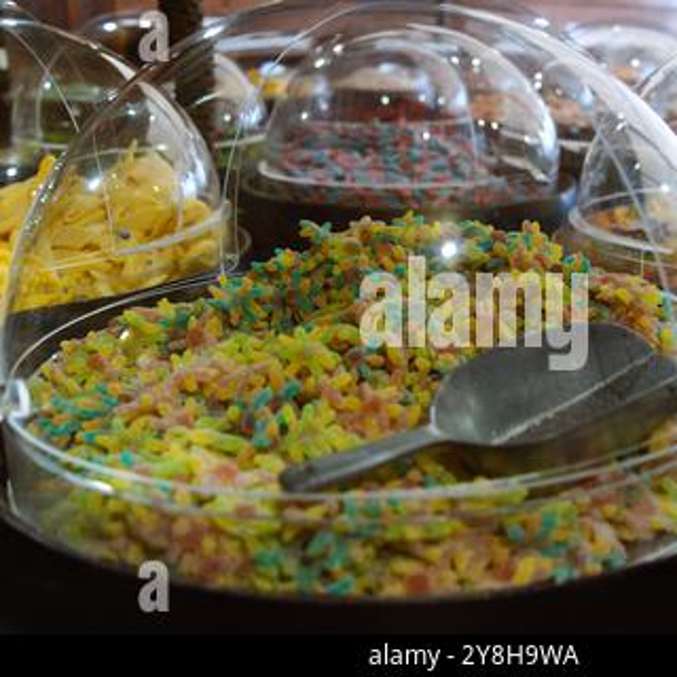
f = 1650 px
what depth is the heap of colored food at [328, 400] at
(a) 44.7 centimeters
(b) 101.5 centimeters
(c) 67.3 centimeters
(d) 29.7 centimeters
b
is the camera less than 400 centimeters away from the glass dome lid at [409, 125]
(a) Yes
(b) No
a
depth from camera for the spoon handle
(a) 93.5 centimeters
(b) 150.3 centimeters
a
The stainless steel scoop — depth?
(a) 21.6 centimeters
(b) 101.5 centimeters
(c) 46.8 centimeters
b
From the camera, how far is the surface at [331, 356]?
(a) 380.3 centimeters
(b) 200.2 centimeters
(c) 105.4 centimeters
c
Is the surface at [383, 312] less than 200 centimeters from the camera?
(a) Yes
(b) No
a
